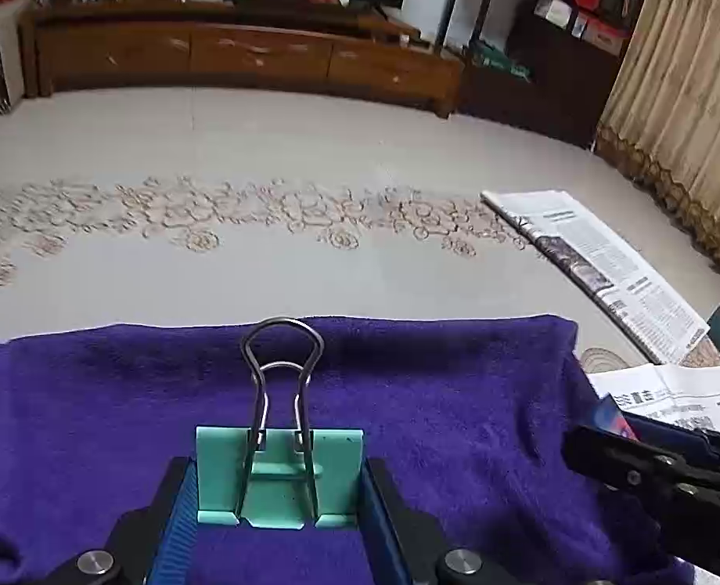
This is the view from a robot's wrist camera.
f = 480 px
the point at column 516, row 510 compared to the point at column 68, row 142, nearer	the point at column 516, row 510
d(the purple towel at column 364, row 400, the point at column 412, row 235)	19.6 centimeters
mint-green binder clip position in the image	column 279, row 478
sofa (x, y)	not found
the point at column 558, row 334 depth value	29.4 centimeters
